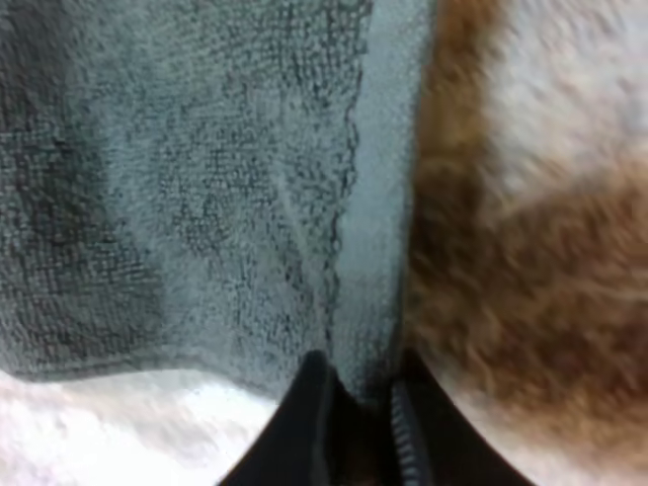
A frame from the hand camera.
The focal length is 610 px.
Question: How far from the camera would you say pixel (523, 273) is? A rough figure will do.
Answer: 117 mm

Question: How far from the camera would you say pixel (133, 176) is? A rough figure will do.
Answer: 148 mm

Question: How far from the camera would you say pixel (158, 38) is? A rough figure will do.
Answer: 129 mm

